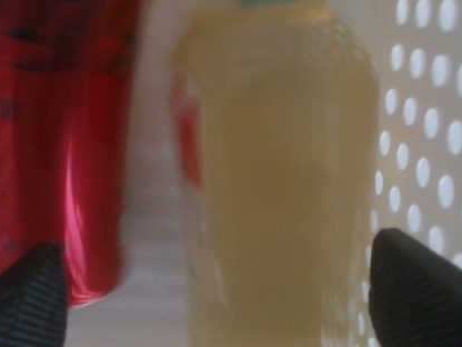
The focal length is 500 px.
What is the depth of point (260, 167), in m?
0.20
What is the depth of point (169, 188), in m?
0.21
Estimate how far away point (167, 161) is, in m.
0.21
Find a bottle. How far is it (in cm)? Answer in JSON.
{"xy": [275, 95], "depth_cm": 19.7}
